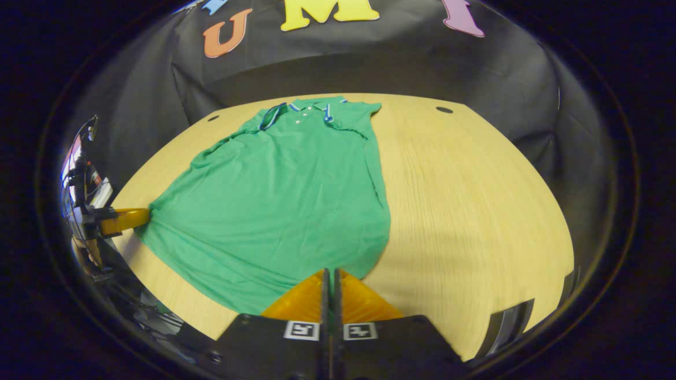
[request] Depth estimate for the spot at column 239, row 115, please.
[reply] It's roughly 535 mm from the lens.
[request] I need the depth offset of the spot at column 267, row 118 relative to the spot at column 244, row 239, please.
[reply] Something like 225 mm.
[request] Is the spot at column 451, row 148 more distant from the camera than 600 mm?
[reply] No
